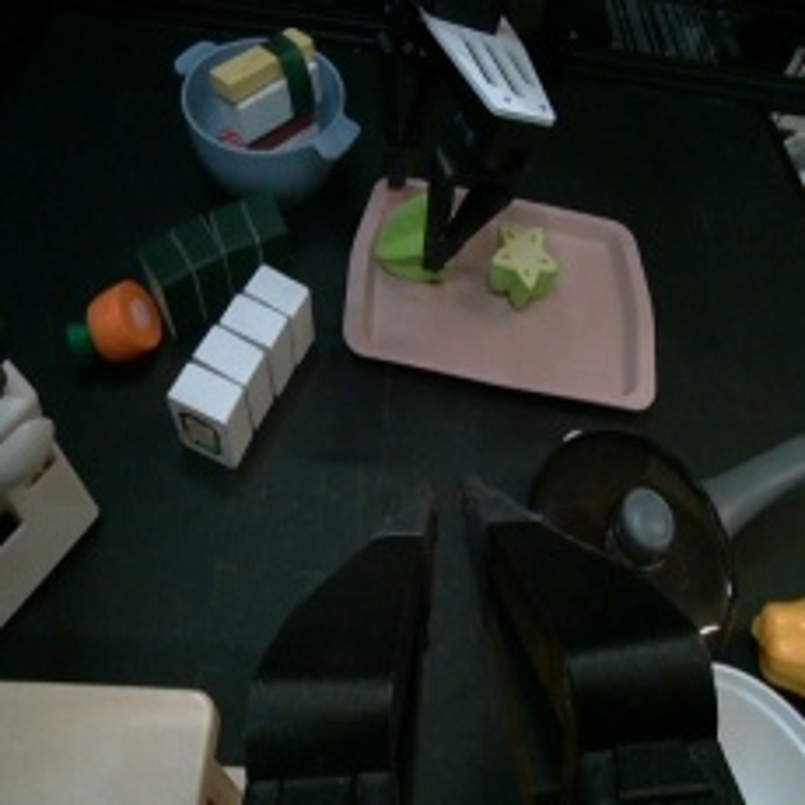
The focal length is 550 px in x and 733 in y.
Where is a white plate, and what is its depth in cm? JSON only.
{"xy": [803, 785], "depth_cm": 22.5}
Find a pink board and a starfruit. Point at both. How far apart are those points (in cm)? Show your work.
Pink board: pixel (582, 334), depth ≈ 38.2 cm
Starfruit: pixel (526, 267), depth ≈ 36.3 cm
Difference in the image plane ≈ 5.2 cm
Depth difference = 38.2 − 36.3 = 1.9 cm
Straight-line distance = √(difference in the image plane² + depth difference²) = √(5.2² + 1.9²) = 5.5 cm
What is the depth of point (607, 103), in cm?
52.0
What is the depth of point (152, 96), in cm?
45.4
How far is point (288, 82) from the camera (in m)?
0.383
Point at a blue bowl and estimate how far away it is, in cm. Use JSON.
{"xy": [264, 173], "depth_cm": 36.6}
